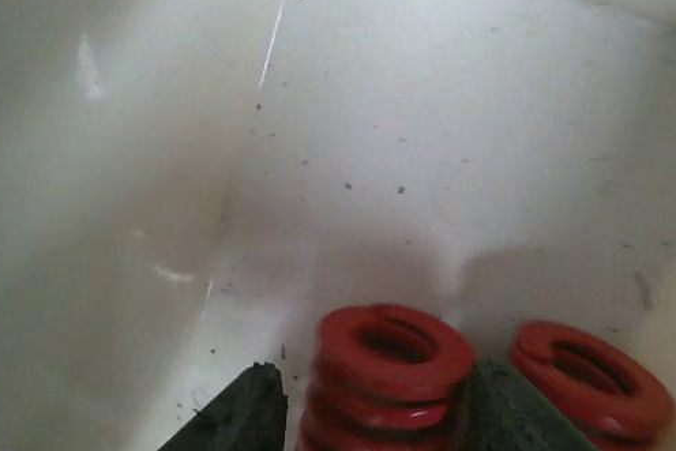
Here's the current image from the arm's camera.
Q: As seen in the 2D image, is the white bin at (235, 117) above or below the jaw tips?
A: above
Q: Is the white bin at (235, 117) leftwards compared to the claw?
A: yes
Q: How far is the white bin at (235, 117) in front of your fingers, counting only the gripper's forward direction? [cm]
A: roughly 3.6 cm
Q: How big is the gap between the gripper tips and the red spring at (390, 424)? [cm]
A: roughly 0.3 cm
